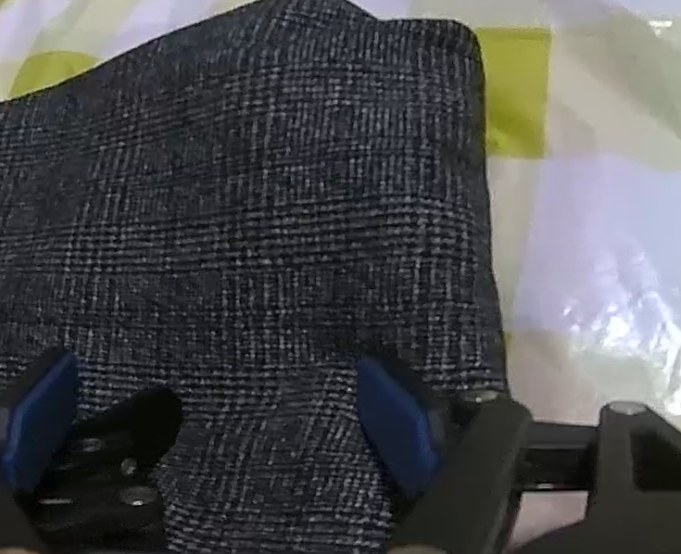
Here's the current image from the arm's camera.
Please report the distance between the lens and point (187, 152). 19.7 centimeters
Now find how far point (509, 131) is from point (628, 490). 14.5 centimeters
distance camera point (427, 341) 16.4 centimeters
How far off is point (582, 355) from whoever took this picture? 16.2 centimeters
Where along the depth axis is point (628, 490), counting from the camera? 7.6 centimeters
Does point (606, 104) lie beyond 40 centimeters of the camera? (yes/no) no
